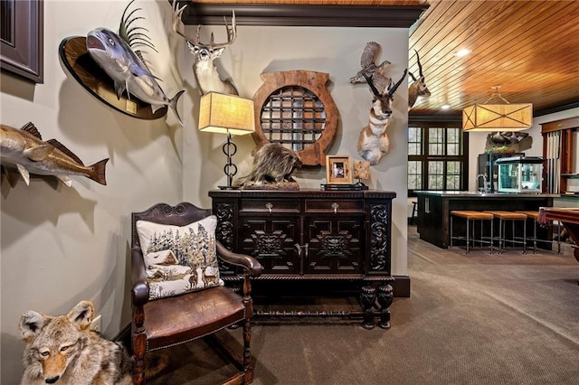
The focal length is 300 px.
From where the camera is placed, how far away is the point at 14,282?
44.6 inches

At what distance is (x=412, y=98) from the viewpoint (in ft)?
10.6

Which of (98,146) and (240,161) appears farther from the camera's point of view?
(240,161)

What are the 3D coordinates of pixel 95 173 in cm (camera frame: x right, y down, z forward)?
(-94, -9, 143)

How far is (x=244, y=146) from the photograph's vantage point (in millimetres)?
2814

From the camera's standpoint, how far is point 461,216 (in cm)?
489

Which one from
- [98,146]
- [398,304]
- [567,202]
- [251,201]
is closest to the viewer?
[98,146]

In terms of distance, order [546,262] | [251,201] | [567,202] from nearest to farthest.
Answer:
[251,201]
[546,262]
[567,202]

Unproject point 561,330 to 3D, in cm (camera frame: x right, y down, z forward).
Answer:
(202, 103, 220)

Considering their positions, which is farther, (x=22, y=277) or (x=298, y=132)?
(x=298, y=132)

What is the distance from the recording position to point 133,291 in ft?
4.10

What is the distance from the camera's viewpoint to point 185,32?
2.78m

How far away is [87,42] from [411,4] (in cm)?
261

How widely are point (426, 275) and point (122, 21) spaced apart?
12.4ft

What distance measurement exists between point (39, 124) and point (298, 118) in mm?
1963

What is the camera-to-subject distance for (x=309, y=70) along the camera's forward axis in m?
2.81

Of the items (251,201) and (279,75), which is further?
(279,75)

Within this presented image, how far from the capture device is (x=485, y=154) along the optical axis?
25.0 ft

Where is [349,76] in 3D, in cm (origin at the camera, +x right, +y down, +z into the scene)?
(57, -111, 281)

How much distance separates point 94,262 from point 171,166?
1130 mm

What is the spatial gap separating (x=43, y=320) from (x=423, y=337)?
2185 millimetres

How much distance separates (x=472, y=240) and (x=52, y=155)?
5.75 metres

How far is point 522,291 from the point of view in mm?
3012
